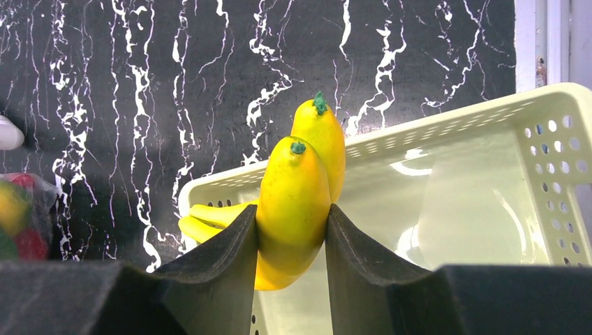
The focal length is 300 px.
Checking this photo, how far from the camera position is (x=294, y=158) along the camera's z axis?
0.104 m

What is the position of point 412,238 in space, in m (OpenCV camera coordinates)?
(0.107, 0.062, 0.278)

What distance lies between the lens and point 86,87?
389 mm

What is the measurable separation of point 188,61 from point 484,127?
312 mm

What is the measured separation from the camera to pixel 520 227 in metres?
0.254

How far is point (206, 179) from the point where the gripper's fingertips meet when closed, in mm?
121

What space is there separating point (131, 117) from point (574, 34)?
0.452 metres

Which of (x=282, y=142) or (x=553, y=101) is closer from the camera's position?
(x=282, y=142)

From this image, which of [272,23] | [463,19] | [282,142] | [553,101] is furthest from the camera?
[272,23]

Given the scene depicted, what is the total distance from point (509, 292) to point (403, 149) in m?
0.255

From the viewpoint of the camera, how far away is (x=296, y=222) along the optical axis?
0.387 feet

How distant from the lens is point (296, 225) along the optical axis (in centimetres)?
11.9

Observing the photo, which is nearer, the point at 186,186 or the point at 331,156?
the point at 331,156

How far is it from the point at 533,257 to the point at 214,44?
0.373 meters

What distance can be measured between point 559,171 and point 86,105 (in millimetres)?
498

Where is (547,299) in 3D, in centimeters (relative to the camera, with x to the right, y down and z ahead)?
(2.6, 1.3, 3.1)

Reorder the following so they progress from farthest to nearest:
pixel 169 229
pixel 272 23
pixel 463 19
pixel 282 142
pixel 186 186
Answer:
pixel 169 229 > pixel 272 23 > pixel 463 19 > pixel 186 186 > pixel 282 142

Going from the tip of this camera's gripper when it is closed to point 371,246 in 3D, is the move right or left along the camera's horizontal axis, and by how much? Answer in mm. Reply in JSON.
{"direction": "right", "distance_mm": 25}

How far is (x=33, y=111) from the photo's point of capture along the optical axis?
0.413m

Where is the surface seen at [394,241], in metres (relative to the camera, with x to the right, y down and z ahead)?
(0.092, 0.066, 0.282)

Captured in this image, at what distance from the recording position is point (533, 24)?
0.848 feet

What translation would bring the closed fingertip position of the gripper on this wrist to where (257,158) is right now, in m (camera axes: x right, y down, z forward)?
(-0.040, -0.032, 0.175)

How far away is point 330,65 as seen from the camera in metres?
0.304

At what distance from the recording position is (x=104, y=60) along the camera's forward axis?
1.252ft

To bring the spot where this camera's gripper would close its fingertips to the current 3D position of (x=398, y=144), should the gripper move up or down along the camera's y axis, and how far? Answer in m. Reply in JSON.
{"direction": "up", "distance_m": 0.041}

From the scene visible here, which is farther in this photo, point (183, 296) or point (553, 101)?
point (553, 101)

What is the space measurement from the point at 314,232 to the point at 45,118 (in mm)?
458
